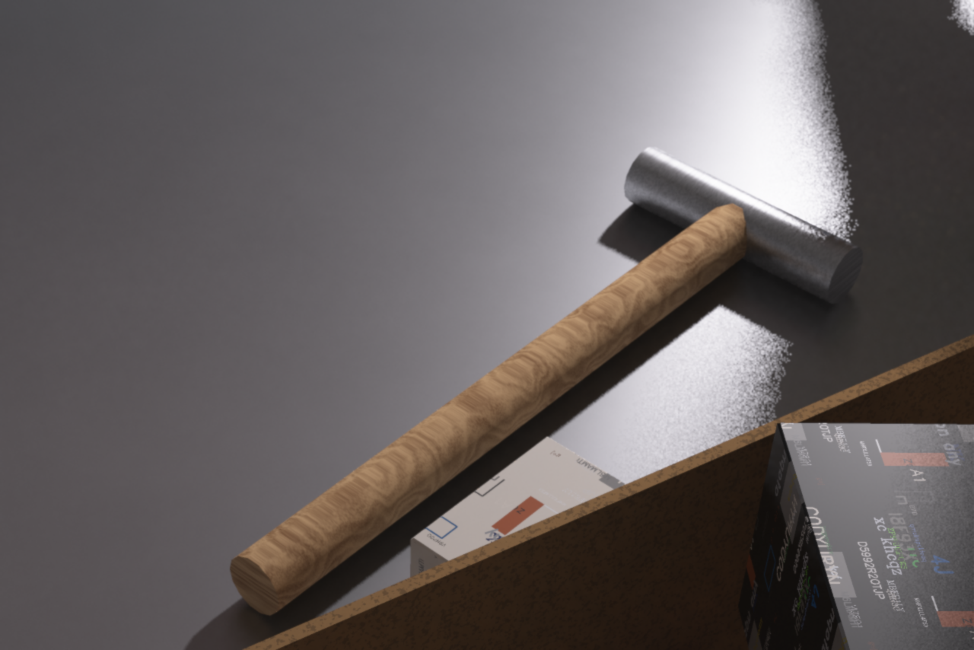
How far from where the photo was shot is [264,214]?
98.5 cm

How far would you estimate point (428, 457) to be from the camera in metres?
0.829

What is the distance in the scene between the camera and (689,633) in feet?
2.425

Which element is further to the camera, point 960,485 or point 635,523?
point 635,523

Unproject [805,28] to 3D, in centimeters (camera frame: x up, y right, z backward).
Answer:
(15.2, 16.3, -112.5)

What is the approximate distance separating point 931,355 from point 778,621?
0.428 ft

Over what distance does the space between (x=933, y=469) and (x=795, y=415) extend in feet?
0.244

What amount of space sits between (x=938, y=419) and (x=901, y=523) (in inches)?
5.44

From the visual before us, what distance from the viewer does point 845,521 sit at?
0.619 metres

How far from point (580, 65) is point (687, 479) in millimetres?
440

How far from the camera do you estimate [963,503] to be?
630mm

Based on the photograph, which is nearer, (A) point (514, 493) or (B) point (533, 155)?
(A) point (514, 493)

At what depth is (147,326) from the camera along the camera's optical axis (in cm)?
92.1

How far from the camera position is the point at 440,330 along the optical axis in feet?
3.035

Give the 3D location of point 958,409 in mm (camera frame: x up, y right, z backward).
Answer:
(-29, 162, -755)

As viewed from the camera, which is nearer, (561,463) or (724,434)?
(561,463)

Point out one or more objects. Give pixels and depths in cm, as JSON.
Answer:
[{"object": "hammer", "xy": [551, 366], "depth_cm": 87.3}]

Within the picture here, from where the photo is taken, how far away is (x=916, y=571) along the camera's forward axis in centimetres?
60.5
